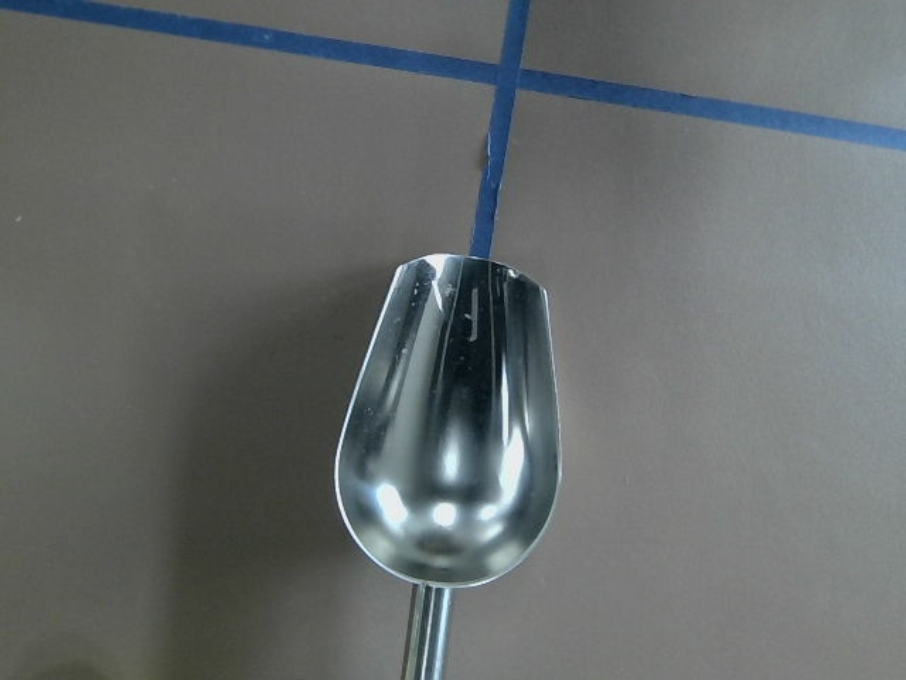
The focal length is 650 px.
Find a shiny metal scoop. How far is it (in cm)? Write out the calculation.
Pixel: (450, 441)
Edge pixels: (417, 582), (502, 265)
Size in pixels = √((502 − 417)² + (582 − 265)²) = 328 px
True size ≈ 14.6 cm
Distance = focal length × true size / size in pixels = 650 × 14.6 / 328 = 28.9 cm
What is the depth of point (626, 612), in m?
0.327
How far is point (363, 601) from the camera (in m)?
0.325
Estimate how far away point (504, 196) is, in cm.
32.1
